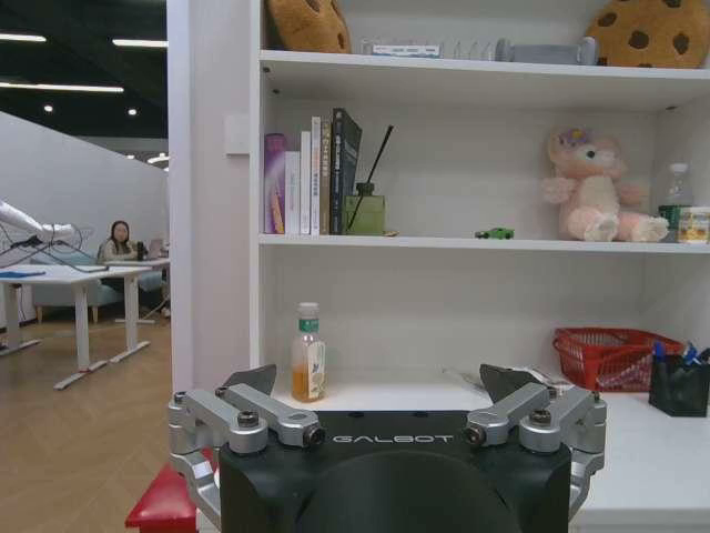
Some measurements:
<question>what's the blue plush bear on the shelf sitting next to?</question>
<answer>The plush bear is pink, not blue, and it's sitting beside a clear bottle and a small jar.</answer>
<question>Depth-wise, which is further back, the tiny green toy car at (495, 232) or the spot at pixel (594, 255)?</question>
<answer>the spot at pixel (594, 255)</answer>
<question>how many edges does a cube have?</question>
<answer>12 edges</answer>
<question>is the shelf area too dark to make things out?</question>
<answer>no, it's lit well enough</answer>
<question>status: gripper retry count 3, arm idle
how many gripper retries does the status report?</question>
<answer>The status reports 3 gripper retries.</answer>
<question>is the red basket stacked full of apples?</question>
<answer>no, no apples in it</answer>
